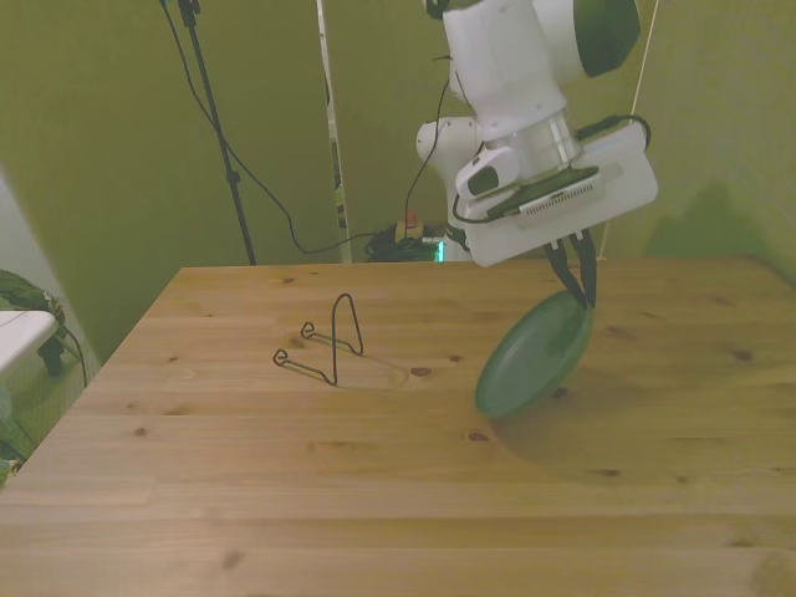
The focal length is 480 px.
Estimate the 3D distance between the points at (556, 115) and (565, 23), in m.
0.10
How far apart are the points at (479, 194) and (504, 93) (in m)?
0.10
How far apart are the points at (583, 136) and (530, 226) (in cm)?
10.2
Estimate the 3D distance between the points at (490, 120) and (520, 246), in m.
0.14
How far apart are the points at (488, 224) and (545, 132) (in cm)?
11.0
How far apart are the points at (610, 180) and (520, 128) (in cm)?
11.3
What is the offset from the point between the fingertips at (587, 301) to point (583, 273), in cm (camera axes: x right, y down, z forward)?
-1.5, -3.2, -2.6
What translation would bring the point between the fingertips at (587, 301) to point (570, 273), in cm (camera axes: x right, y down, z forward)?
-2.9, -3.2, -2.5
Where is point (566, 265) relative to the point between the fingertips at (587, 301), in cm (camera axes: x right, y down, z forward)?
-3.4, -4.0, -2.8
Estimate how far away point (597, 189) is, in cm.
48.9
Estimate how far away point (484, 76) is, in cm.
43.5
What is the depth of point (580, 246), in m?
0.52
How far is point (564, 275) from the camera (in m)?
0.54
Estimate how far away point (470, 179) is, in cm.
48.7
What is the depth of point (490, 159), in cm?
48.1
